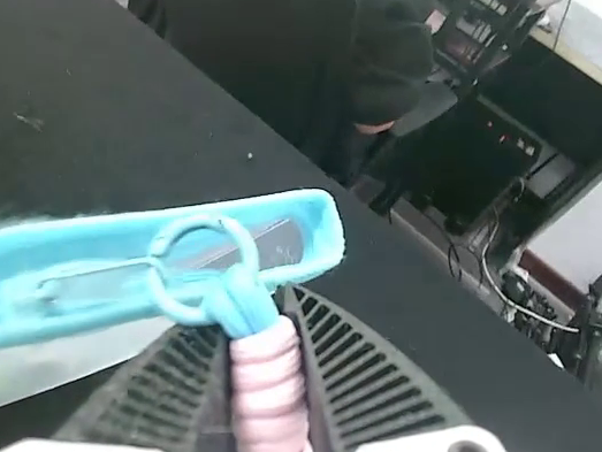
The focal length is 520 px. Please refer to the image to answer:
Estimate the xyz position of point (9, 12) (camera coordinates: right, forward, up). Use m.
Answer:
(-0.271, 0.483, 0.200)

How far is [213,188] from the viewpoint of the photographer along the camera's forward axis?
43.8 centimetres

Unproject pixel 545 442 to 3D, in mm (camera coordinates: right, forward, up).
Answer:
(186, 405, -165)

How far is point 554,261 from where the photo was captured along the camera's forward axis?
1759 mm

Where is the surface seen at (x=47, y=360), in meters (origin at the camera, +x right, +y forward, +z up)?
(-0.146, 0.307, -0.078)

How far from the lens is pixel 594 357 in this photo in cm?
148.2

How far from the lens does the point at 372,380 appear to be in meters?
0.097

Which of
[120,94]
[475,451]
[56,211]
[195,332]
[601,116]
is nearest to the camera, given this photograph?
[475,451]

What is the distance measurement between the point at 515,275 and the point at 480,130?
0.494 meters

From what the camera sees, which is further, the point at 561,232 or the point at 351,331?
the point at 561,232

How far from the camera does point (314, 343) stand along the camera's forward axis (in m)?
0.112

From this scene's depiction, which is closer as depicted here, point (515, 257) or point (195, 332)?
point (195, 332)

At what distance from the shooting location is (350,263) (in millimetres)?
444

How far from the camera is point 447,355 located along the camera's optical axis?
0.421 meters

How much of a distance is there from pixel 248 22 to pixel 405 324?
17.47 inches

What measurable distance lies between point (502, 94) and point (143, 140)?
137.2cm

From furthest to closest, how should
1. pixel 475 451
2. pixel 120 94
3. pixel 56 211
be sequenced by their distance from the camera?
pixel 120 94, pixel 56 211, pixel 475 451

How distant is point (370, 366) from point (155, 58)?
491 mm

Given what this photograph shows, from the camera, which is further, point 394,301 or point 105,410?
point 394,301

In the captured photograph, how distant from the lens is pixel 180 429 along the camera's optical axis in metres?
0.086

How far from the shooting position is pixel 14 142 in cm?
39.1

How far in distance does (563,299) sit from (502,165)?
22.37 inches

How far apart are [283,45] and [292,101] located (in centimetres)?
8.8
